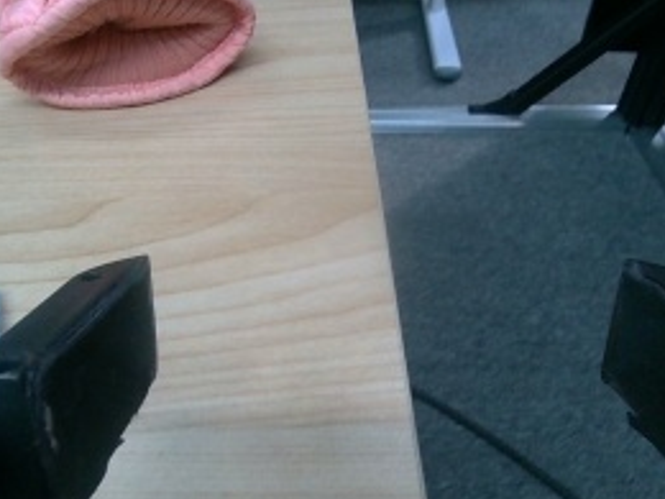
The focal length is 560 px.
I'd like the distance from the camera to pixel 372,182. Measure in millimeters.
193 mm
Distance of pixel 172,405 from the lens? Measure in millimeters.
133 mm
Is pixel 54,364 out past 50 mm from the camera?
yes
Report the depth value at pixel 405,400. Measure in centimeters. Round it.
13 cm
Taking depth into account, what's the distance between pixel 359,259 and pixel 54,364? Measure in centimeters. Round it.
11 cm
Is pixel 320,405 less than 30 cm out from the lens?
yes
